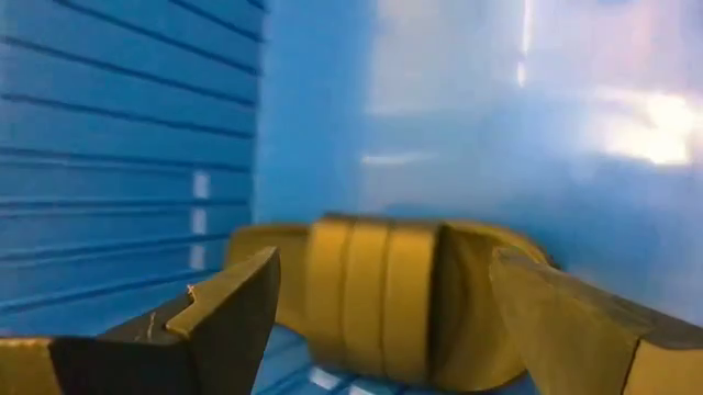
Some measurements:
- What distance separates the spot at pixel [568, 198] from the camera? Reply in plain English.
- The distance from the camera to the spot at pixel [568, 198] is 20.5 centimeters.
- What distance separates the spot at pixel [524, 297] from the camera? Reply in plain English.
- The distance from the camera to the spot at pixel [524, 297] is 8.8 centimeters.
- What distance separates the spot at pixel [471, 372] from the camera? Reply in plain English.
- The distance from the camera to the spot at pixel [471, 372] is 20.2 centimeters.
- What distance separates the spot at pixel [560, 148] from the camera? Reply in plain English.
- The distance from the camera to the spot at pixel [560, 148] is 20.8 centimeters.
- What distance separates the spot at pixel [33, 370] from the camera? Reply in plain English.
- The distance from the camera to the spot at pixel [33, 370] is 3.5 centimeters.
- What distance separates the spot at pixel [536, 230] from the camera? Reply in plain English.
- The distance from the camera to the spot at pixel [536, 230] is 21.5 centimeters.
- Is the spot at pixel [558, 116] more than 34 centimeters from where the picture was taken? Write 1 for yes and 0 for no.
- 0
